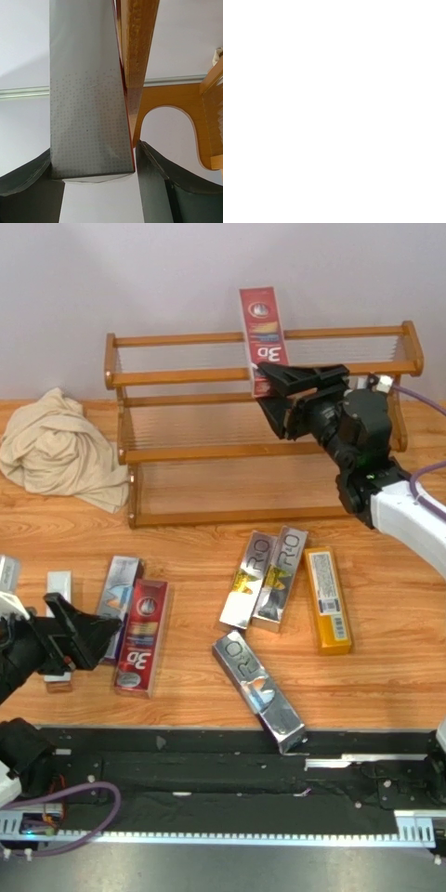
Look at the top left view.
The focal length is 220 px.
**Question:** pointing line of jaws within 2 cm of the red carton at x=89, y=101
Return JSON.
**Answer:** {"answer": false}

